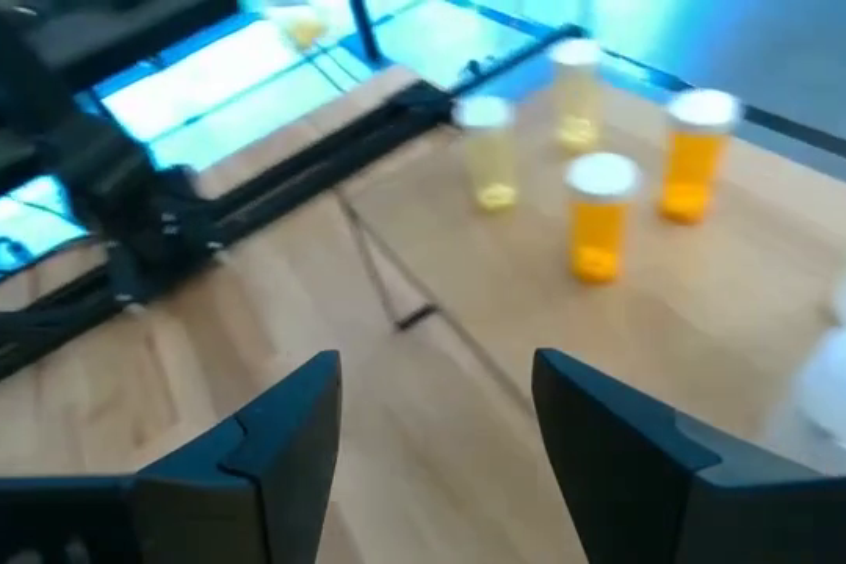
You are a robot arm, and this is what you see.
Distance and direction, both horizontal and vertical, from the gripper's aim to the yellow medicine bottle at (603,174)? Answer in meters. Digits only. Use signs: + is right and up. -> (+0.075, +0.024)
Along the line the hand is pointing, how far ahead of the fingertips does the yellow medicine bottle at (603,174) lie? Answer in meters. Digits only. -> 0.116
